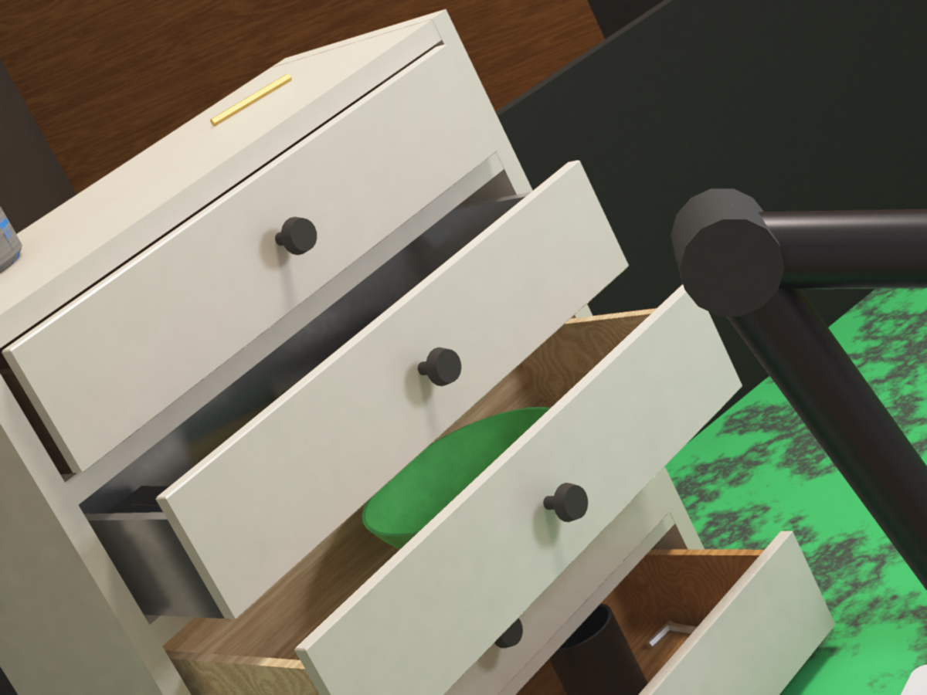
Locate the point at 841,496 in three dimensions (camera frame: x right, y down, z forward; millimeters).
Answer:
(361, 143, 1847)

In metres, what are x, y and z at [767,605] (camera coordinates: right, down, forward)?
(0.244, 0.207, 1.553)

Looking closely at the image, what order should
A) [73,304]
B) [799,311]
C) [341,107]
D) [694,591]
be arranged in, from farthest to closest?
[694,591]
[341,107]
[73,304]
[799,311]

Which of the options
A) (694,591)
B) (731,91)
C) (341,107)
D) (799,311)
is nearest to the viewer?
(799,311)

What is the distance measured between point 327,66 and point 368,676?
54.1cm

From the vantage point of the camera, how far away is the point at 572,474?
4.564 ft

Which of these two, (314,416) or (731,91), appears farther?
(731,91)

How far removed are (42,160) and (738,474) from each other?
2970 mm

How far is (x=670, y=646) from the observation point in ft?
5.568

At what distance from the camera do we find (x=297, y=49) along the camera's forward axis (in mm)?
4334

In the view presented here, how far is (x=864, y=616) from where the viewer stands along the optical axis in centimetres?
164.0

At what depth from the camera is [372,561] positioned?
1538mm

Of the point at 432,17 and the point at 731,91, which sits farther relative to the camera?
the point at 731,91

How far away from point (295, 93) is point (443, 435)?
306 mm

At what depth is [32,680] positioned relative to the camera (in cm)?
144.8

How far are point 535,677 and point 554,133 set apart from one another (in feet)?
1.999

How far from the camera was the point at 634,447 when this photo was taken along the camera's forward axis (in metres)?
1.438

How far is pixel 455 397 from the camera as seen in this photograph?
1398 mm

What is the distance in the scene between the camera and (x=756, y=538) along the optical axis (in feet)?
6.067

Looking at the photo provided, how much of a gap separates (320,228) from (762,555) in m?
0.453

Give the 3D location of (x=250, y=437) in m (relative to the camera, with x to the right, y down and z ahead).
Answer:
(-0.140, 0.059, 1.274)

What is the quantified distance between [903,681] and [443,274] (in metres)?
0.498

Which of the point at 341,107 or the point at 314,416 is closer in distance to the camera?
the point at 314,416
